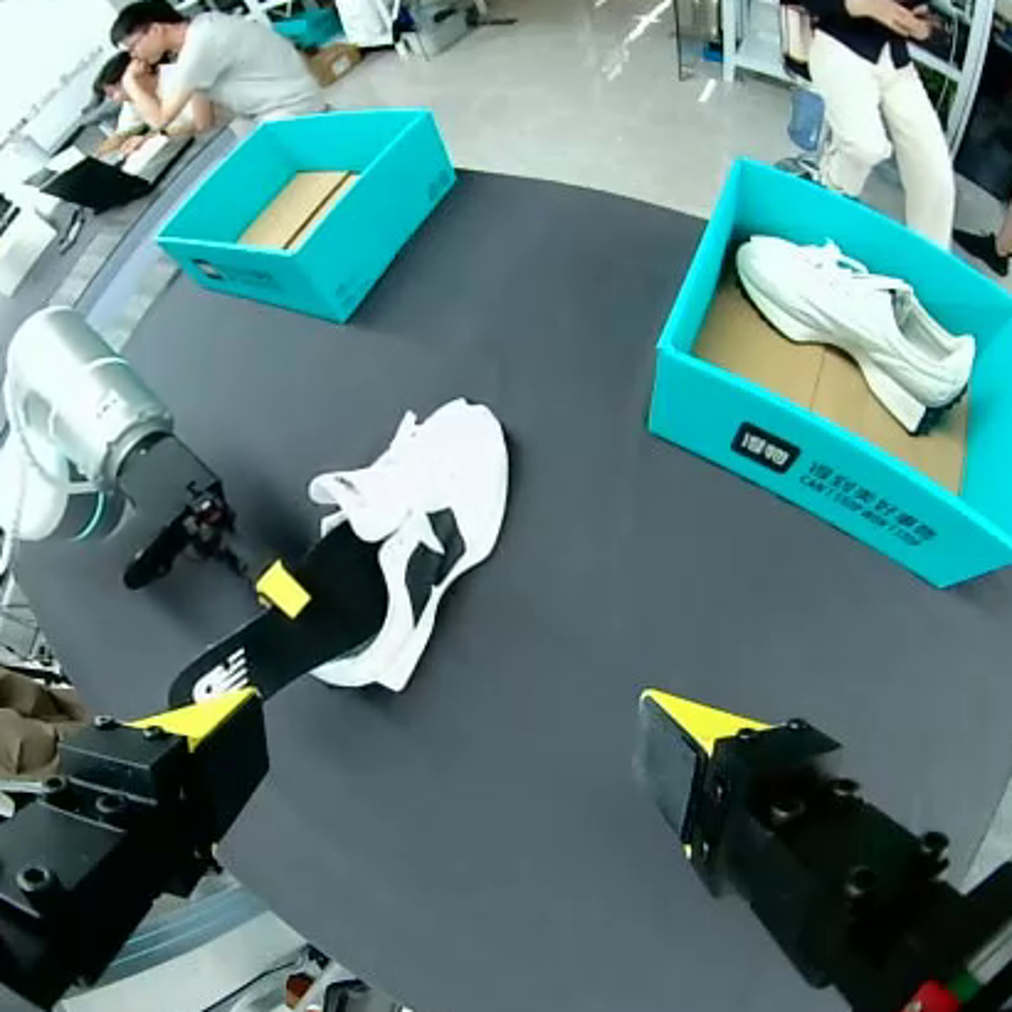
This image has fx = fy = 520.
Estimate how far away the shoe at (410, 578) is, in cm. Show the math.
Real span ≈ 23.5 cm
Edges: (406, 414), (413, 671)
Span in pixels = √((413 - 406)² + (671 - 414)²) = 257 px
Distance from the camera = focal length · real span / span in pixels = 520 · 23.5 / 257 = 47.5 cm
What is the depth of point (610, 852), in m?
0.375
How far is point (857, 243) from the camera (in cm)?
37.5
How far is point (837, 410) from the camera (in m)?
0.422
